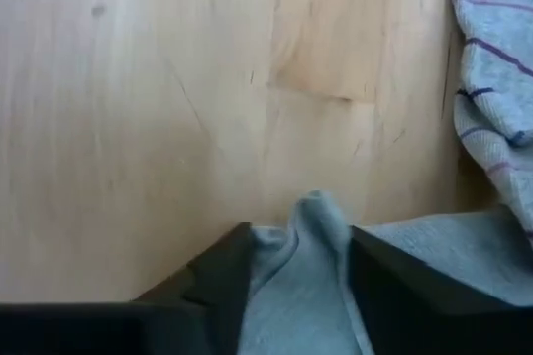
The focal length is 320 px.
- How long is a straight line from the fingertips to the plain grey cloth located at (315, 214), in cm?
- Something like 1.0 cm.
